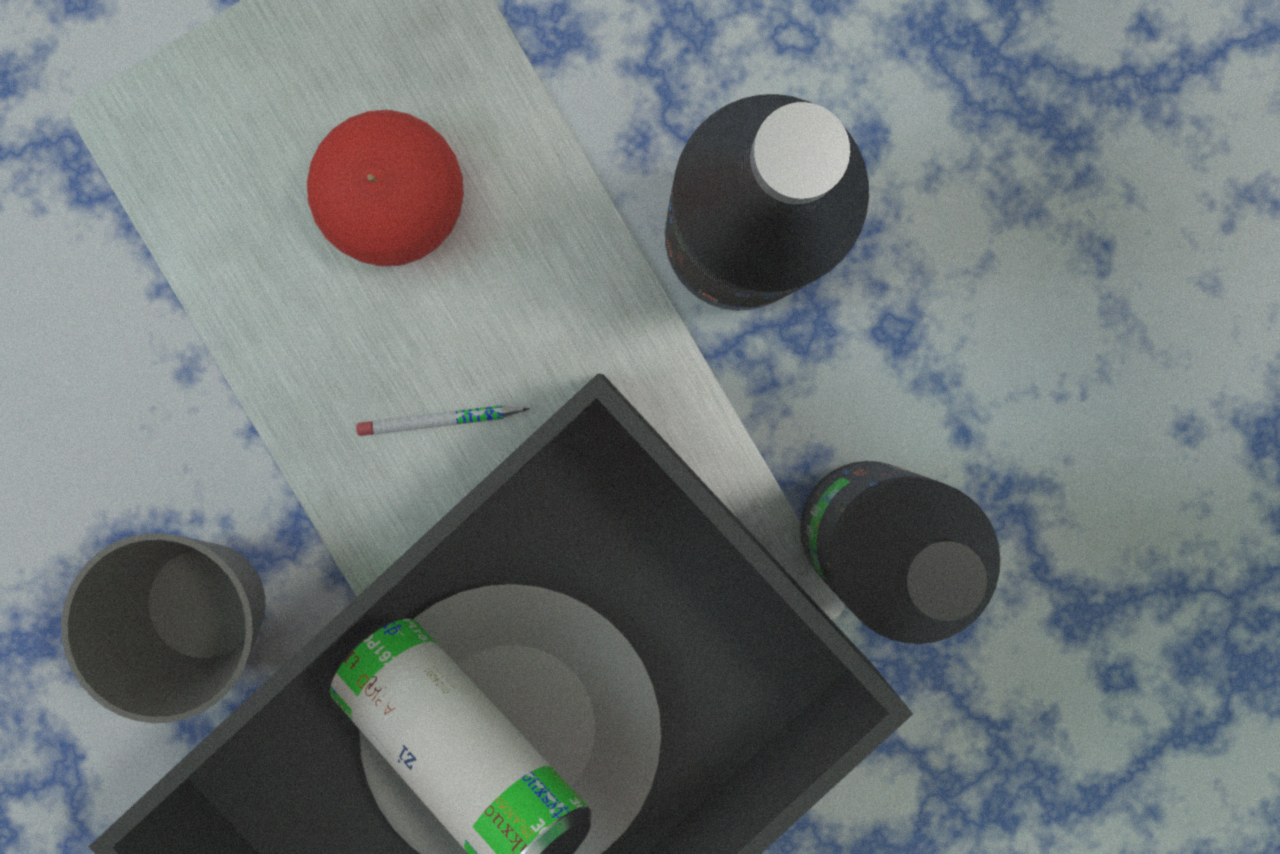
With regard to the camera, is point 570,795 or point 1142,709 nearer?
point 570,795

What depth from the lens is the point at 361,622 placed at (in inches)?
31.43

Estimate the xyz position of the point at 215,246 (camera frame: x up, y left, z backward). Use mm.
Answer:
(91, 213, -795)

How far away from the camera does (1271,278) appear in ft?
2.622

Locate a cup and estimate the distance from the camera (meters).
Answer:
(161, 625), 0.800 meters

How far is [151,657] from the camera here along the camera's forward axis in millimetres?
780

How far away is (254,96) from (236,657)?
27.8 cm

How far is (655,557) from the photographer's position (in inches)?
31.40

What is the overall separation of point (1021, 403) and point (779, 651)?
0.175 meters

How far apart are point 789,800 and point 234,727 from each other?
24.2cm

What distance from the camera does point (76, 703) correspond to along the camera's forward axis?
805mm

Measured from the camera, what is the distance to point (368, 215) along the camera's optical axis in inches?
28.70

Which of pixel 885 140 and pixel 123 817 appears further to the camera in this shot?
pixel 885 140

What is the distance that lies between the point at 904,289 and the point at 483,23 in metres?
0.250

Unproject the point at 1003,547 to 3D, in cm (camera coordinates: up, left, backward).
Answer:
(-6.1, -18.4, -80.3)

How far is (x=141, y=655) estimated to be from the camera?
30.48 inches

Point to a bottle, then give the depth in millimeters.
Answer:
(764, 201), 534 millimeters

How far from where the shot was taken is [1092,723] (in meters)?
0.806

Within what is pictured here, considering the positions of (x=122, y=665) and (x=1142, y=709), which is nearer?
(x=122, y=665)
